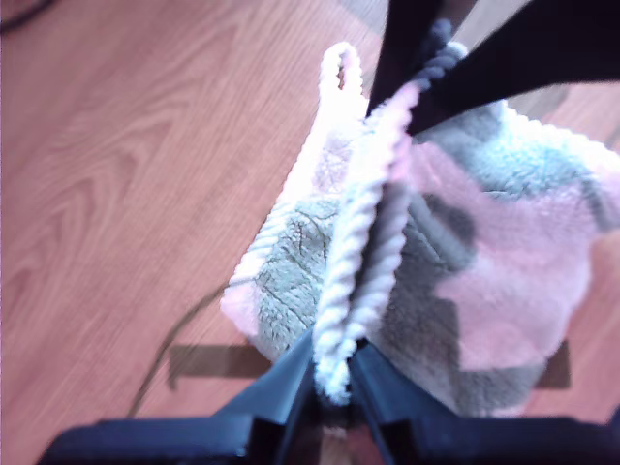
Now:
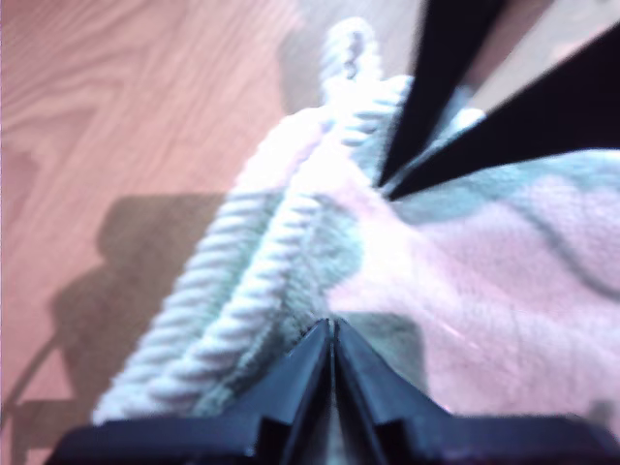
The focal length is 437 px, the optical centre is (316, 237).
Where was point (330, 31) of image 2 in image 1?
[326, 52]
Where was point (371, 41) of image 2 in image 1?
[355, 57]
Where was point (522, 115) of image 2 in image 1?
moved
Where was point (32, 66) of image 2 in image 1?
[132, 96]
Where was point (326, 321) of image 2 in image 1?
moved
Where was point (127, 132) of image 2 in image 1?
[190, 136]
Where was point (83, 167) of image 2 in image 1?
[164, 161]
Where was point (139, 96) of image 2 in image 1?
[198, 111]
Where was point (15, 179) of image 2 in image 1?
[124, 171]
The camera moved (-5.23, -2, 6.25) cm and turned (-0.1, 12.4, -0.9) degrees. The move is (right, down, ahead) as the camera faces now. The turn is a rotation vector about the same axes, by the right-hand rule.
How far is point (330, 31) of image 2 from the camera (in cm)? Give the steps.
Same point in image 1: (326, 52)
Lens distortion: small
With the camera's turn undone = (326, 52) rotated by (0.1, -12.4, 0.9) degrees = (233, 47)
Shift in x = 233 - 330 = -97 px
Pixels from centre = 233 - 316 = -83 px
Depth = (focal length * move right - pixels from centre * move ahead) / shift = (437 * (-5.23) - (-83) * 6.25) / (-97) = (-2285.51 - (-518.75)) / (-97) = -1766.76 / (-97) = 18.2 cm
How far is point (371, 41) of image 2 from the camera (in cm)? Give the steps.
Same point in image 1: (355, 57)
Lens distortion: small
With the camera's turn undone = (355, 57) rotated by (0.1, -12.4, 0.9) degrees = (263, 55)
Shift in x = 263 - 371 = -108 px
Pixels from centre = 263 - 316 = -53 px
Depth = (focal length * move right - pixels from centre * move ahead) / shift = (437 * (-5.23) - (-53) * 6.25) / (-108) = (-2285.51 - (-331.25)) / (-108) = -1954.26 / (-108) = 18.1 cm
